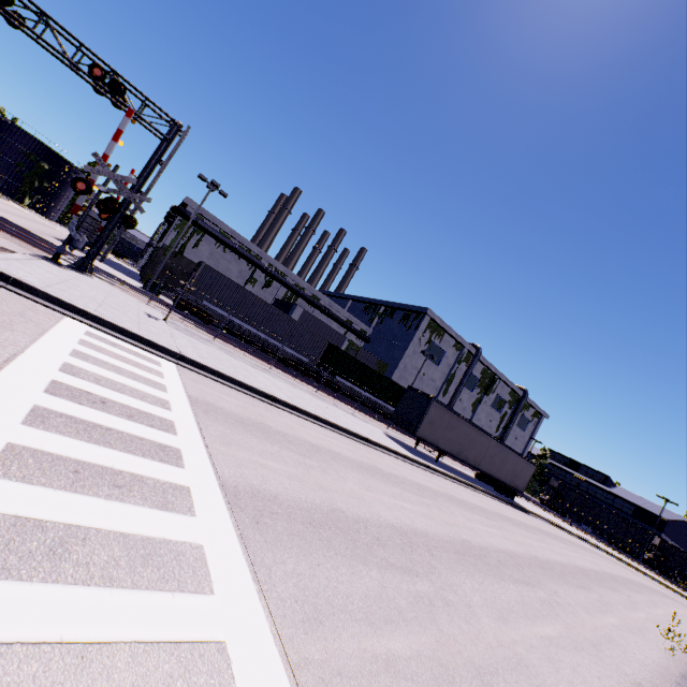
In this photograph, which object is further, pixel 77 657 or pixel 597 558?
pixel 597 558

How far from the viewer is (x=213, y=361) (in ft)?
42.2

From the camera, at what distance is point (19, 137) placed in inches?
2457

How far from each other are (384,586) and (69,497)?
12.8 ft

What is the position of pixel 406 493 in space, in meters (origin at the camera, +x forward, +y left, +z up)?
(10.79, -1.97, -4.70)

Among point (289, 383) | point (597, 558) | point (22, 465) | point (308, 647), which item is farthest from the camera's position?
point (597, 558)

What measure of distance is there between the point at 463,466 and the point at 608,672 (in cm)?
3338

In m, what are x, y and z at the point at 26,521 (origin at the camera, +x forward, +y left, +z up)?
(2.66, 2.45, -1.37)

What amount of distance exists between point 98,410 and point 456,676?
558 cm

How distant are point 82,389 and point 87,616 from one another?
4.07 metres

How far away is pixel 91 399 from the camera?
5188 mm

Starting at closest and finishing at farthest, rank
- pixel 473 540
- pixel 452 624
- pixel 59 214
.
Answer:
pixel 452 624
pixel 473 540
pixel 59 214

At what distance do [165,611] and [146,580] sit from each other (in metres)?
0.31

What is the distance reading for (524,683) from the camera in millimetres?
4262

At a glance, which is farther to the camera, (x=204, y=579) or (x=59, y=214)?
(x=59, y=214)

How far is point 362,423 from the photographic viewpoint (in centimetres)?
2141

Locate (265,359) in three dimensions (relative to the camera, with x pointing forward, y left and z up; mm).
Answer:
(26359, 5972, -1194)

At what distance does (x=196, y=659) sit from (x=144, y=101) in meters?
21.2

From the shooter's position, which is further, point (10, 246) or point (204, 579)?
point (10, 246)

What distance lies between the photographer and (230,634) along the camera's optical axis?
268cm

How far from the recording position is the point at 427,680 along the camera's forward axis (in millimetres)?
3389

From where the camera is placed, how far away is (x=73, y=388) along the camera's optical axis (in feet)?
17.1

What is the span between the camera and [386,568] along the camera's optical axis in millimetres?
5188
